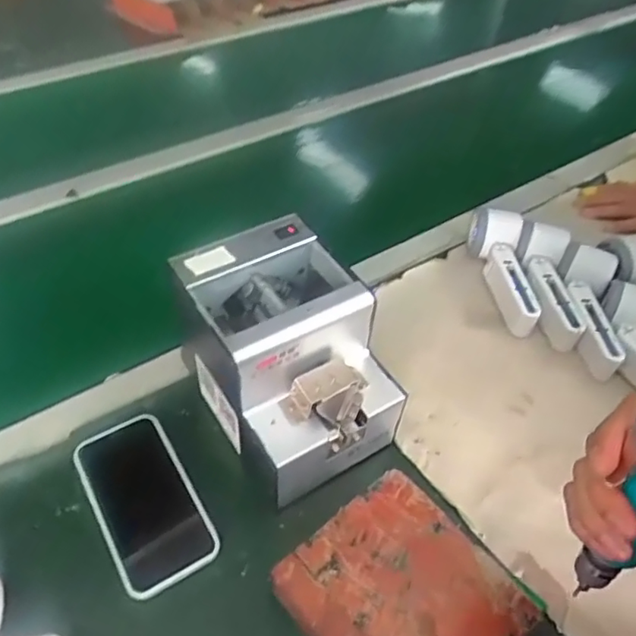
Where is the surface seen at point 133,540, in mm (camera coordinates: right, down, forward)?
(-143, 173, 450)

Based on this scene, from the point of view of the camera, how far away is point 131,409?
0.52 metres

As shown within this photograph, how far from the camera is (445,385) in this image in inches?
22.54

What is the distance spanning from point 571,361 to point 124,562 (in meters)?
0.45

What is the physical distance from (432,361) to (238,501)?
0.786 feet

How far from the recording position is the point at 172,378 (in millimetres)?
558

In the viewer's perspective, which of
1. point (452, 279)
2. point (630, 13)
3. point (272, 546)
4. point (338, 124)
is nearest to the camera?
point (272, 546)

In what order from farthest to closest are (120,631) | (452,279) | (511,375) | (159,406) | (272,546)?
(452,279) > (511,375) > (159,406) > (272,546) > (120,631)

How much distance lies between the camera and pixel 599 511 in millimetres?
312

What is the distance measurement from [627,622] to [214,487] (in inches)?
12.96

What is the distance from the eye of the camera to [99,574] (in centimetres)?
43.3

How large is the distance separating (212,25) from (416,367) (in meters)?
0.90

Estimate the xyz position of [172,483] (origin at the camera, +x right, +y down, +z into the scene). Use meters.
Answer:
(-0.121, 0.138, 0.483)

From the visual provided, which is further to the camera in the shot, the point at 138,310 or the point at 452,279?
the point at 138,310

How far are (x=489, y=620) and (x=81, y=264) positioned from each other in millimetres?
660

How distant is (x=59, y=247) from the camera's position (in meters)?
0.78

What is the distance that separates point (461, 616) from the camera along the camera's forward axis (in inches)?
15.58

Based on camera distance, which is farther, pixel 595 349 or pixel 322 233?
pixel 322 233

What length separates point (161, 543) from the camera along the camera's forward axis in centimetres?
44.9

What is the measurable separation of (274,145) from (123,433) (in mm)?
683

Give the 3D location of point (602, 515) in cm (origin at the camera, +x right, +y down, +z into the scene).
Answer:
(15.3, 10.6, 31.1)

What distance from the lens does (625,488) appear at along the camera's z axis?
30.3 cm

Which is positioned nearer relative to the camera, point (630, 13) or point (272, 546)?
point (272, 546)
